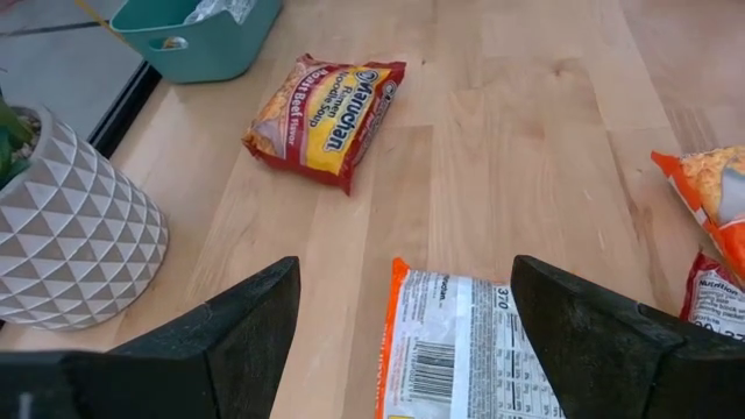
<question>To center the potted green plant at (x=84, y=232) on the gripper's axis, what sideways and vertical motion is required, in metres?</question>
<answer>left: 0.200, down: 0.039</answer>
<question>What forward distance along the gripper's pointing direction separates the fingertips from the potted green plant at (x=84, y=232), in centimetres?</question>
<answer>12.7</answer>
